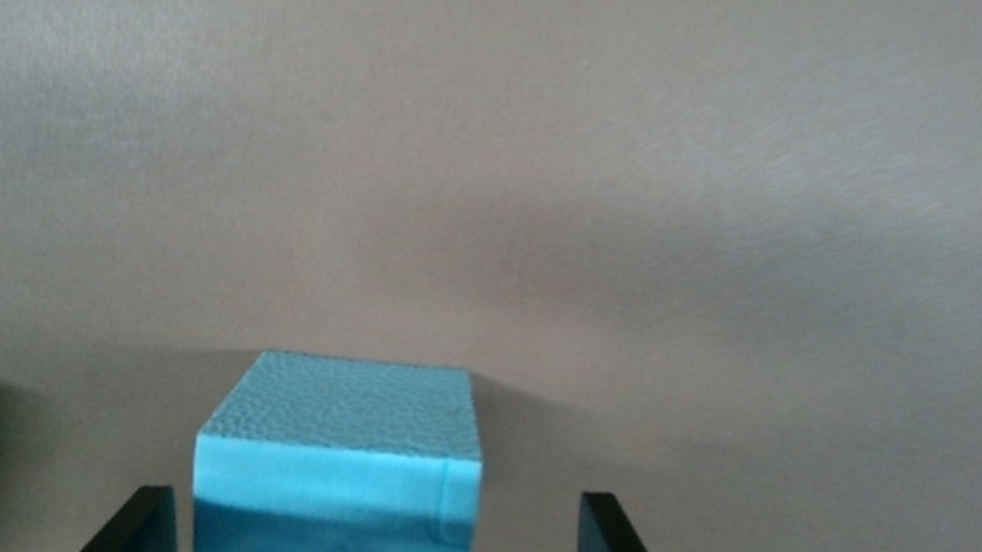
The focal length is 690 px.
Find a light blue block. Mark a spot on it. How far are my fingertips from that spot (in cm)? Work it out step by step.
Where the fingertips would meet: pixel (378, 525), depth ≈ 16.4 cm
Light blue block: pixel (338, 466), depth ≈ 13.8 cm
Ahead = object depth − fingertip depth = 13.8 − 16.4 = -2.6 cm
Right of the fingertips ≈ -0.6 cm
Down from the fingertips ≈ -2.2 cm
Total distance = √(ahead² + right² + down²) = √((-2.6)² + (-0.6)² + (-2.2)²) = 3.5 cm
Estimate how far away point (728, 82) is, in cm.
18.2
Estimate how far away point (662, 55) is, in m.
0.181
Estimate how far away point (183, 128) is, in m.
0.185
